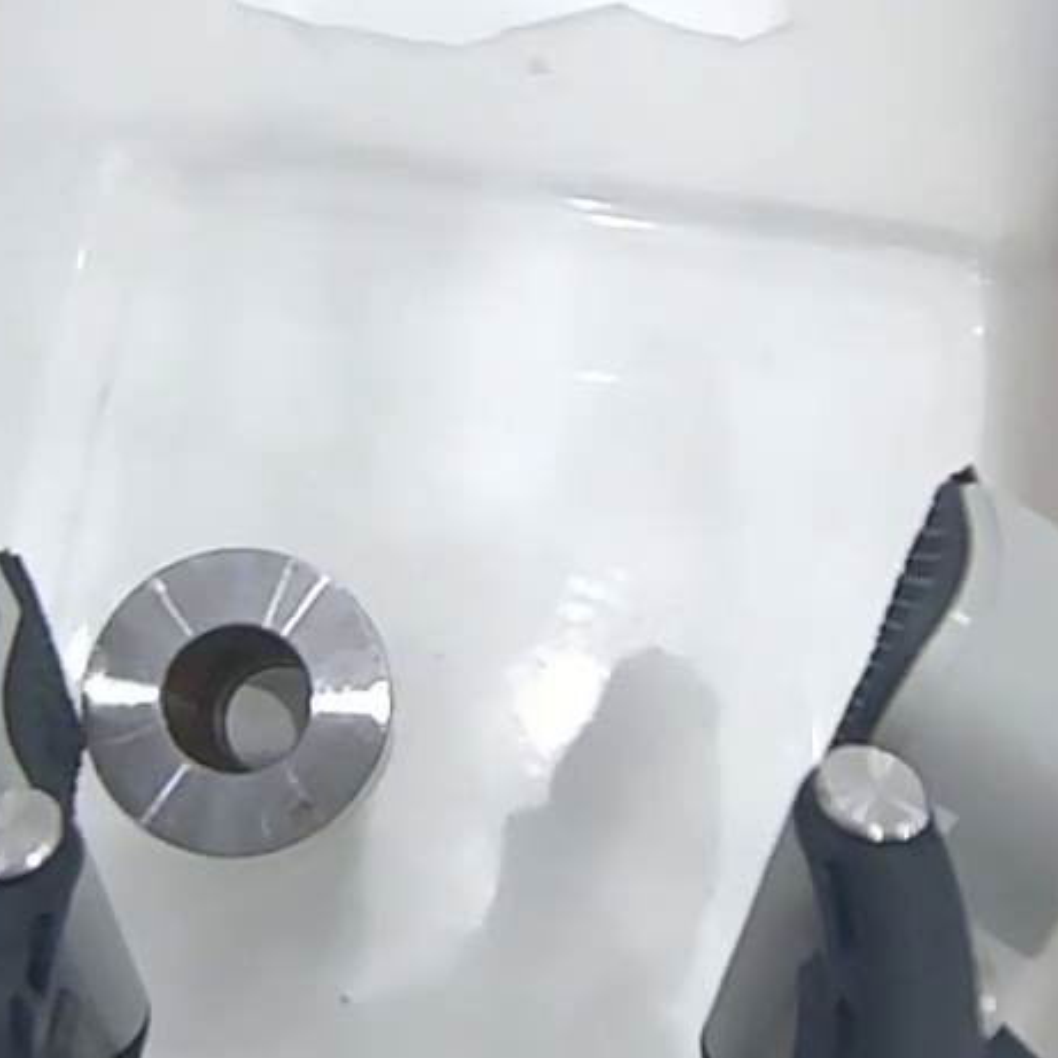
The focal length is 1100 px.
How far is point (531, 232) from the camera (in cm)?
20.5
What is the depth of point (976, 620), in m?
0.093
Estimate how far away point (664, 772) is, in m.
0.186
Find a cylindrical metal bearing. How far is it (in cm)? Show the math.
Location: (237, 694)
Edges: (222, 549), (254, 855)
Span in the image = sqrt((254 - 222)^2 + (855 - 549)^2) = 308 px
Real span ≈ 3.8 cm
Distance = focal length * real span / span in the image = 1100 * 3.8 / 308 = 13.6 cm
